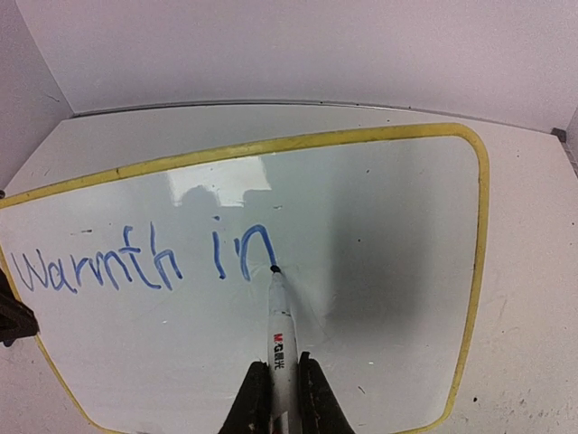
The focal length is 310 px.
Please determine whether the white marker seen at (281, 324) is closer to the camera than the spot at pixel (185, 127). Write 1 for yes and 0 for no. 1
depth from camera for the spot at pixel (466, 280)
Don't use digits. fourteen centimetres
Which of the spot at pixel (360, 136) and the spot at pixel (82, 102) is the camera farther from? the spot at pixel (82, 102)
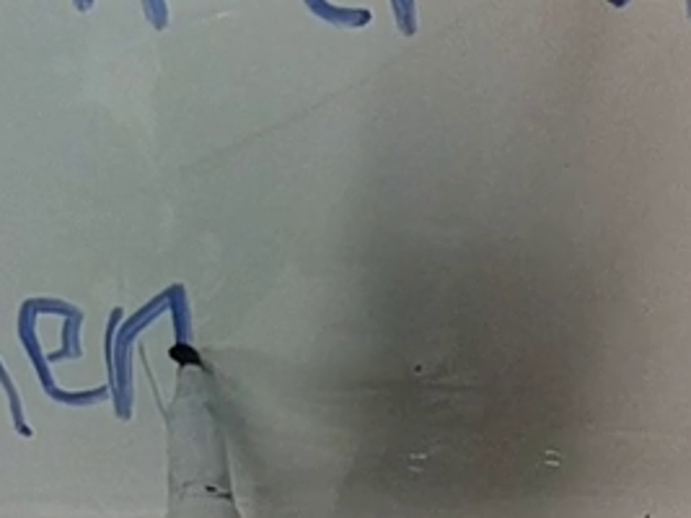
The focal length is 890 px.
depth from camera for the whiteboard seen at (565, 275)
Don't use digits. fourteen centimetres
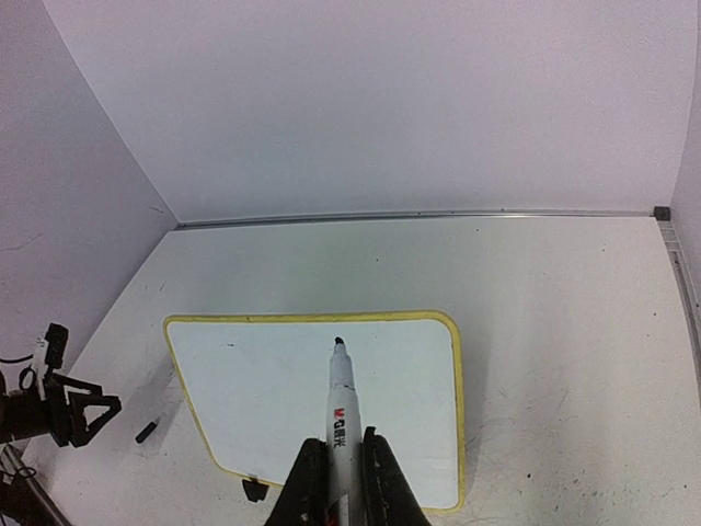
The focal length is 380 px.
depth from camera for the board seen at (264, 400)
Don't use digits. thirty-four centimetres
